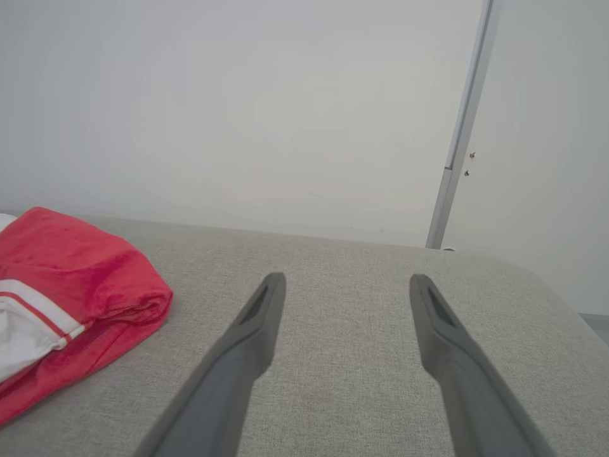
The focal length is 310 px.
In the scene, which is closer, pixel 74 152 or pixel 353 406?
pixel 353 406

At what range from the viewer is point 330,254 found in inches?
17.31

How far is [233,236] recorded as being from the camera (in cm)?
47.8

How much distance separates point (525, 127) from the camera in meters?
0.618

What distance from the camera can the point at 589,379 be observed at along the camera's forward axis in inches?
10.36

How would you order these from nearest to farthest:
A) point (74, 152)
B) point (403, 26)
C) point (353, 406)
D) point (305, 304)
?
point (353, 406) < point (305, 304) < point (403, 26) < point (74, 152)

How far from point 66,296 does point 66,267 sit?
0.099 feet

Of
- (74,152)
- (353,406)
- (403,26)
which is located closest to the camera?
(353,406)

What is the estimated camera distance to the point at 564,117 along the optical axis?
0.602 m

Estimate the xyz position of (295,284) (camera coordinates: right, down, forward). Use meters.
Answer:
(-0.010, 0.063, 0.366)

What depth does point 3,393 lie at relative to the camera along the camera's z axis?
226 millimetres

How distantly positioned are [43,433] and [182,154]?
0.507m

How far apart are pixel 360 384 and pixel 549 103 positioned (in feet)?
2.286

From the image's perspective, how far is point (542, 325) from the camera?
0.330 meters

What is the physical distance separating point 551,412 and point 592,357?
0.380 ft

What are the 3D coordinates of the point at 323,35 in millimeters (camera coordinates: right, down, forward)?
(33, -330, 535)

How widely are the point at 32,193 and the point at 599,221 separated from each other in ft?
4.169

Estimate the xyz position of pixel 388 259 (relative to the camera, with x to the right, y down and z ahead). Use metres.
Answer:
(0.118, 0.044, 0.436)

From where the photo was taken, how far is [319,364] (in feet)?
0.875

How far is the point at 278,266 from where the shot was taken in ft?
1.299

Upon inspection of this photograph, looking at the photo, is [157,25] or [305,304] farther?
[157,25]

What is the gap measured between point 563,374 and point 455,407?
30.5 cm

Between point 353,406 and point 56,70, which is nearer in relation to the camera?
point 353,406
